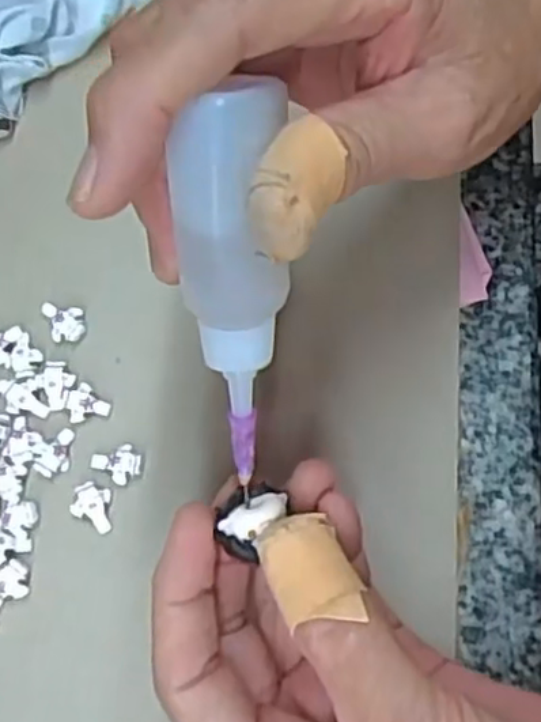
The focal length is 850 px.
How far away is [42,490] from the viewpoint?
0.928 feet

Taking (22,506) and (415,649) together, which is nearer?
(415,649)

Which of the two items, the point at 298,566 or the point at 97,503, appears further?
the point at 97,503

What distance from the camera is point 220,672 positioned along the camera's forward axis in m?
0.22

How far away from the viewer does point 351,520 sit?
0.740 feet

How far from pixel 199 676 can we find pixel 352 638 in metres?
0.04

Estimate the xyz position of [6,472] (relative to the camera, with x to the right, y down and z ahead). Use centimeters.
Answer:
(-8.6, 3.6, 28.3)

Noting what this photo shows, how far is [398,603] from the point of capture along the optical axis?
27.8cm

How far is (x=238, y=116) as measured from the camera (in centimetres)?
16.0

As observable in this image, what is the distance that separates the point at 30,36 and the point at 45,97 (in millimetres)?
24

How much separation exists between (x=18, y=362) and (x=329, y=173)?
0.17 meters

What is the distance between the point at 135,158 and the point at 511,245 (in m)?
0.20

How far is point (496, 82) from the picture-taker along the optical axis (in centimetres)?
19.0

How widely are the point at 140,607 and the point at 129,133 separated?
0.570 ft

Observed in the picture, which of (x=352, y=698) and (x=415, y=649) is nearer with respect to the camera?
(x=352, y=698)

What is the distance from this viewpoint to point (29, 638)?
0.27 metres

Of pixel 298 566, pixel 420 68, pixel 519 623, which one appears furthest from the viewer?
pixel 519 623

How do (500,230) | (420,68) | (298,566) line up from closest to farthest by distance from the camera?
1. (420,68)
2. (298,566)
3. (500,230)

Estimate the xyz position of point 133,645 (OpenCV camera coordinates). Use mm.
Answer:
(-43, 89, 274)

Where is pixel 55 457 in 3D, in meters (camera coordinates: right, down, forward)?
(-0.071, 0.031, 0.286)

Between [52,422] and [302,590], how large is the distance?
125 mm

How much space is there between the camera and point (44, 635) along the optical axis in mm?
273

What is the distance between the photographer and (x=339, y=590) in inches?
7.79
